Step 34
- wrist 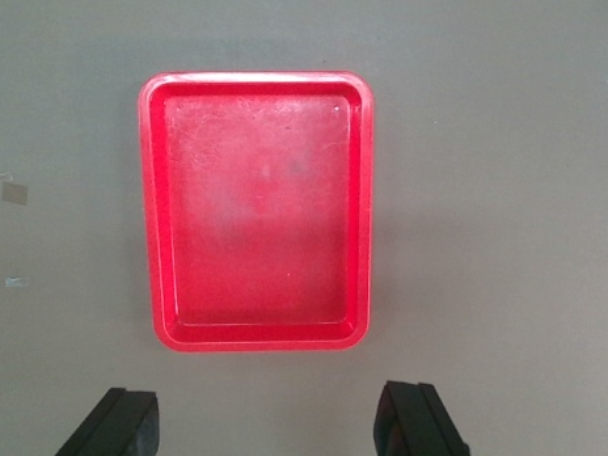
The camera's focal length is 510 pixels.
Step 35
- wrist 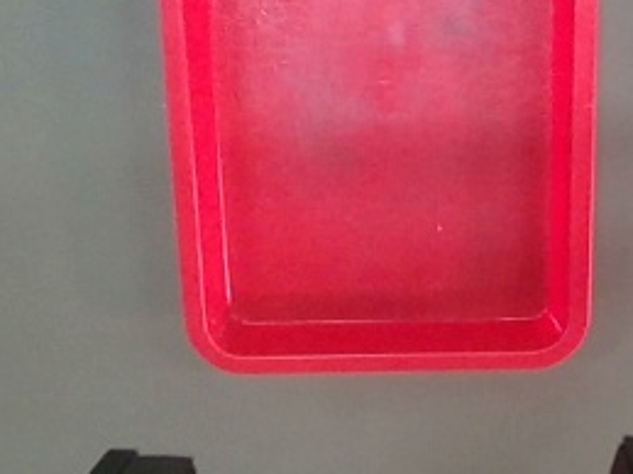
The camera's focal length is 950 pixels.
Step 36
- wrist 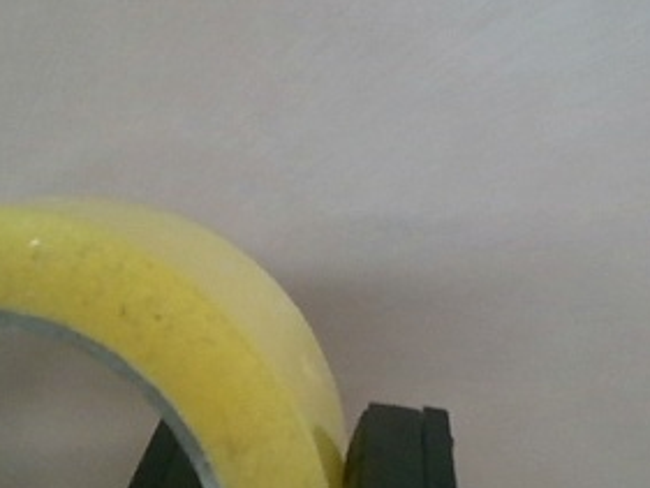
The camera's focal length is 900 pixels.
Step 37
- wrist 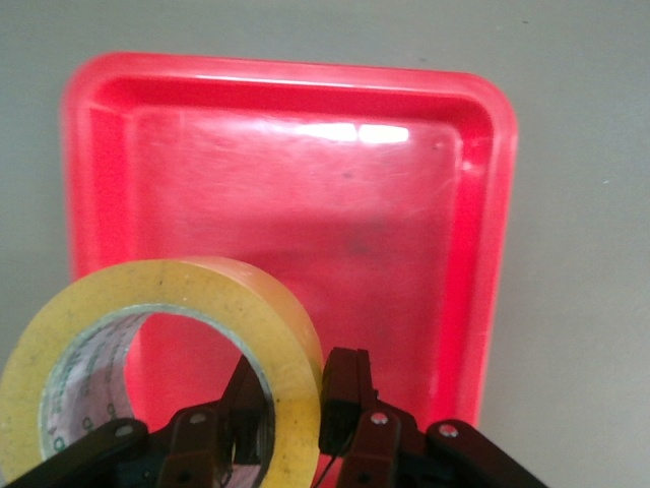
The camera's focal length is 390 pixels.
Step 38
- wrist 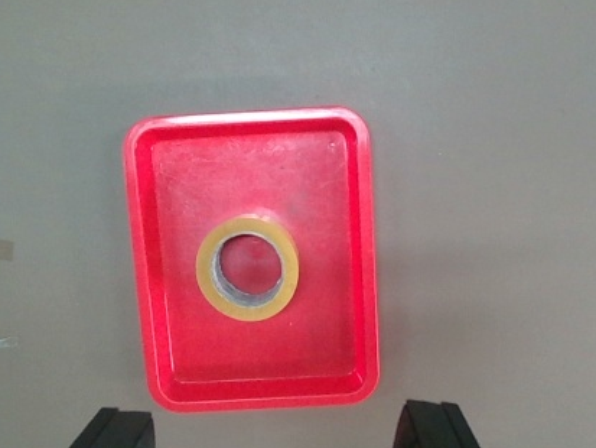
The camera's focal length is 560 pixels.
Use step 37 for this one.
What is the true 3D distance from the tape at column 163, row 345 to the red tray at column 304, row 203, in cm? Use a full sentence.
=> Going straight from the tape at column 163, row 345 to the red tray at column 304, row 203 covers 14.3 cm.
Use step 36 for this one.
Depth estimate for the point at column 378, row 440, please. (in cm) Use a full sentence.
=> The depth of the point at column 378, row 440 is 14.2 cm.
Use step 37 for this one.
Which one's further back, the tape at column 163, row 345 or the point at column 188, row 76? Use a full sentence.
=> When the tape at column 163, row 345 and the point at column 188, row 76 are compared by camera distance, the farther is the tape at column 163, row 345.
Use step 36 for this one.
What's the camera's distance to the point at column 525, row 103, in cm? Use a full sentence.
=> The image puts the point at column 525, row 103 at a depth of 24.0 cm.
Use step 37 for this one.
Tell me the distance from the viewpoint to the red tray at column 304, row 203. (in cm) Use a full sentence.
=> In camera coordinates, the red tray at column 304, row 203 has a depth of 25.9 cm.
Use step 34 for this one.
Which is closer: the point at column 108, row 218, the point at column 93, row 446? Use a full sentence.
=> Of the two, the point at column 108, row 218 and the point at column 93, row 446, the one nearest the camera is the point at column 93, row 446.
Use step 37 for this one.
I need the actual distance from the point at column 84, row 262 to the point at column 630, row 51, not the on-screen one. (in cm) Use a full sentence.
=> As the crow flies, the point at column 84, row 262 to the point at column 630, row 51 is 36.6 cm.
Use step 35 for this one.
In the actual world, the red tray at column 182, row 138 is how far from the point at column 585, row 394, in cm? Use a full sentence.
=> The distance from the red tray at column 182, row 138 to the point at column 585, row 394 is 32.4 cm.
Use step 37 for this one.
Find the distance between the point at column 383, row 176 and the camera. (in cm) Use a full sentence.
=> In camera coordinates, the point at column 383, row 176 has a depth of 25.6 cm.
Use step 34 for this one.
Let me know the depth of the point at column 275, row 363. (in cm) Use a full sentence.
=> The distance between the camera and the point at column 275, row 363 comes out to 66.2 cm.
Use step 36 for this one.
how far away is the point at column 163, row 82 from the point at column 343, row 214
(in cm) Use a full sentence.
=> From the point at column 343, row 214 to the point at column 163, row 82 it is 6.1 cm.
